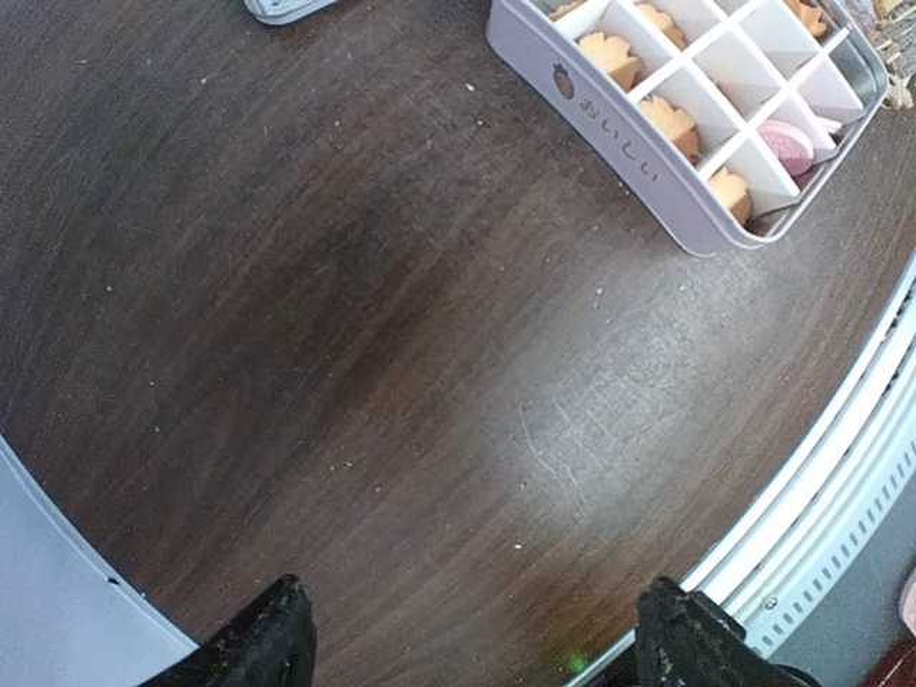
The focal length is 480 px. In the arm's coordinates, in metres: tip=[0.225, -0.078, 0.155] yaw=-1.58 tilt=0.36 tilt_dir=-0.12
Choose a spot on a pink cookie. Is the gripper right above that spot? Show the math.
Pink cookie: at (790, 143)
Spot straight below the gripper: (463, 443)
Offset right in the image ≈ 0.167 m
Offset up in the image ≈ 0.157 m
Image right, in the arm's axes = (cos(yaw), sin(yaw)) = (cos(-1.58), sin(-1.58)) = (-0.009, -1.000)
Image up, in the arm's axes = (-sin(yaw), cos(yaw)) = (1.000, -0.009)
Move = offset right × image right + offset up × image up = 0.167 × (-0.009, -1.000) + 0.157 × (1.000, -0.009) = (0.155, -0.168) m
Target = tip + move = (0.225, -0.078) + (0.155, -0.168) = (0.380, -0.246) m
Length of the move = √(0.155² + (-0.168)²) = 0.229 m
Lined up (within 0.02 m)? 0.229 ≥ 0.02, so no
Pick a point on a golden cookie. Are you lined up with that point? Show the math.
Golden cookie: at (608, 53)
Spot straight below the gripper: (463, 443)
Offset right in the image ≈ 0.069 m
Offset up in the image ≈ 0.194 m
Image right, in the arm's axes = (cos(yaw), sin(yaw)) = (cos(-1.58), sin(-1.58)) = (-0.009, -1.000)
Image up, in the arm's axes = (-sin(yaw), cos(yaw)) = (1.000, -0.009)
Move = offset right × image right + offset up × image up = 0.069 × (-0.009, -1.000) + 0.194 × (1.000, -0.009) = (0.193, -0.071) m
Target = tip + move = (0.225, -0.078) + (0.193, -0.071) = (0.418, -0.149) m
Length of the move = √(0.193² + (-0.071)²) = 0.206 m
Lined up (within 0.02 m)? 0.206 ≥ 0.02, so no
